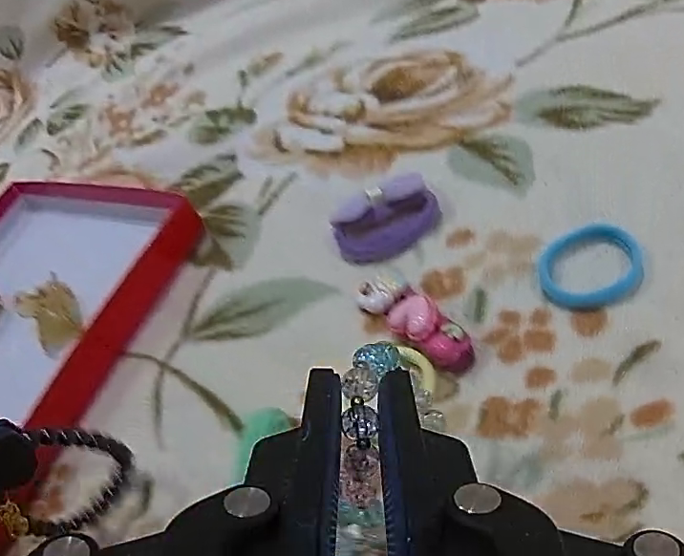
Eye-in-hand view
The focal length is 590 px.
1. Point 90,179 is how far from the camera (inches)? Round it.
I'd estimate 17 inches.
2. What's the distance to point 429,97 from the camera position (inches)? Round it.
Estimated at 13 inches.
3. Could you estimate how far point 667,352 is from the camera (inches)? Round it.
Roughly 7 inches.
